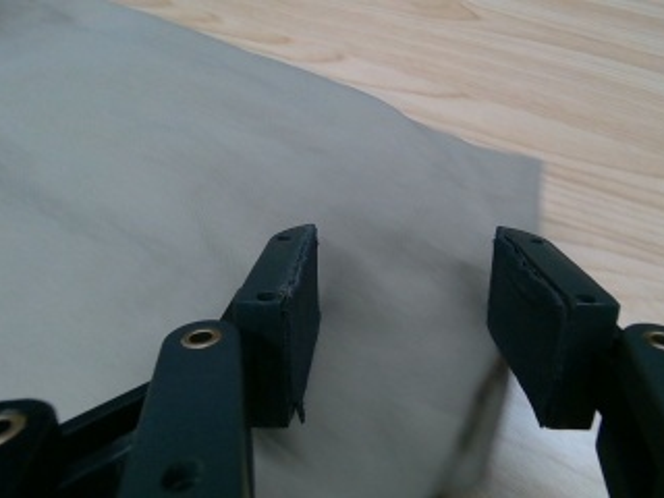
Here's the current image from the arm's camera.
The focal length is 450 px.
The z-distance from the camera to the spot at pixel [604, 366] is 7.0 cm.
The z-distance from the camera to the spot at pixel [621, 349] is 6.7 cm.
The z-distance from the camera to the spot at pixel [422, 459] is 10.3 cm.
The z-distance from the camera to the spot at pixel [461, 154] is 17.8 cm.
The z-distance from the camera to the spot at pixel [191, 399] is 6.0 cm.
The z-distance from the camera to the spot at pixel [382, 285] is 14.7 cm.
